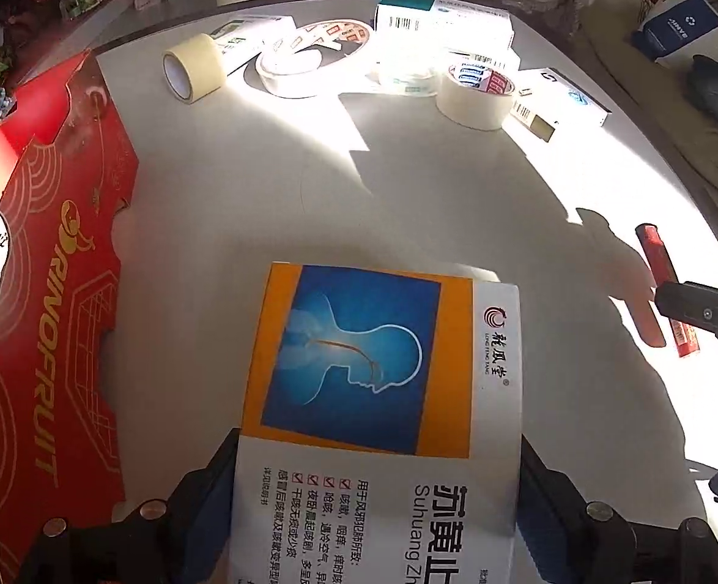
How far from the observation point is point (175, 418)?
13.6 centimetres

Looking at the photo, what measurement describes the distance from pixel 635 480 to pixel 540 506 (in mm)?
101

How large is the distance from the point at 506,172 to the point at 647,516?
0.21m

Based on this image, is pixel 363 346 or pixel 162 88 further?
pixel 162 88

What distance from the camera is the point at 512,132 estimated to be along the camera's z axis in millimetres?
237

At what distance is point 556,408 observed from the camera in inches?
5.56

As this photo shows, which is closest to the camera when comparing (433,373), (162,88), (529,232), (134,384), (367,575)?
(367,575)

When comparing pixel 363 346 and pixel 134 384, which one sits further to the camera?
pixel 134 384

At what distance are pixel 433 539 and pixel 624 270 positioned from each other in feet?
0.61

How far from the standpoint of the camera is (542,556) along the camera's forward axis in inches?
2.60

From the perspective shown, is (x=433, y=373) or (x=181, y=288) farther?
(x=181, y=288)

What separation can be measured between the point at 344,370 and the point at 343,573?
0.06m

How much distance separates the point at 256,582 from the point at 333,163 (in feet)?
0.67

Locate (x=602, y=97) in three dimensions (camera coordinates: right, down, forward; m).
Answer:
(0.248, -0.214, 0.294)

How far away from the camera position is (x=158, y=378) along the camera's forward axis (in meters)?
0.14

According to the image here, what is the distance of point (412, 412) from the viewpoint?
0.332 ft

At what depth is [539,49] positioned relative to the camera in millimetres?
329

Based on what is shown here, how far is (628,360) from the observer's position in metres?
0.15

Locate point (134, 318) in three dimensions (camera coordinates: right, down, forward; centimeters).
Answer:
(-10.9, 1.0, 15.9)

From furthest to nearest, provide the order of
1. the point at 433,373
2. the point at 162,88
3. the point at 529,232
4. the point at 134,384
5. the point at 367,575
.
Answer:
the point at 162,88
the point at 529,232
the point at 134,384
the point at 433,373
the point at 367,575

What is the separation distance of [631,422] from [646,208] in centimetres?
16.5

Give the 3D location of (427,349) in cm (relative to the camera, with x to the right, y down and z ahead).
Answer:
(2.0, 1.7, 10.9)

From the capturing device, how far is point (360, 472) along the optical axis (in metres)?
0.09
